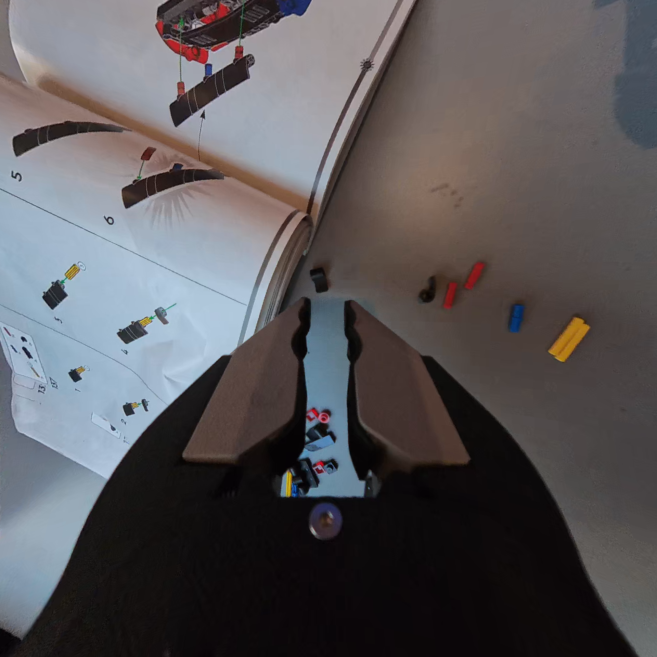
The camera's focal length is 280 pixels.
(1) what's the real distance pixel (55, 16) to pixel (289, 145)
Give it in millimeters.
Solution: My estimate is 140 mm.
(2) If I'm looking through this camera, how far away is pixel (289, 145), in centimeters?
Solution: Maybe 13.8 cm.
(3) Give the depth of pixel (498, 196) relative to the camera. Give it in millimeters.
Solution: 147 mm.
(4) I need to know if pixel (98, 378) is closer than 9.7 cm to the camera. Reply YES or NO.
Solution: NO
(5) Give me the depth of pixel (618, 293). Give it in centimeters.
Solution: Depth: 14.7 cm.
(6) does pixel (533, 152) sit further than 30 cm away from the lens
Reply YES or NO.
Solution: NO
